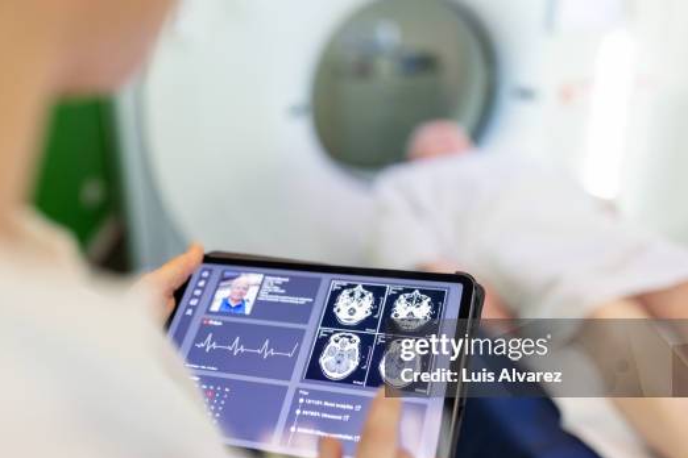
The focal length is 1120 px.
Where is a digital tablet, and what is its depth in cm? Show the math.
Location: (316, 352)
Opposite edges: (172, 341), (461, 359)
Size in pixels = √((461 - 172)² + (359 - 341)²) = 290 px
Physical size ≈ 24.0 cm
Distance = focal length × physical size / size in pixels = 1120 × 24.0 / 290 = 92.7 cm
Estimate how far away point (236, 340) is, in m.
0.949
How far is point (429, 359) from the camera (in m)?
0.889
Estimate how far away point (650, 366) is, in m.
1.157
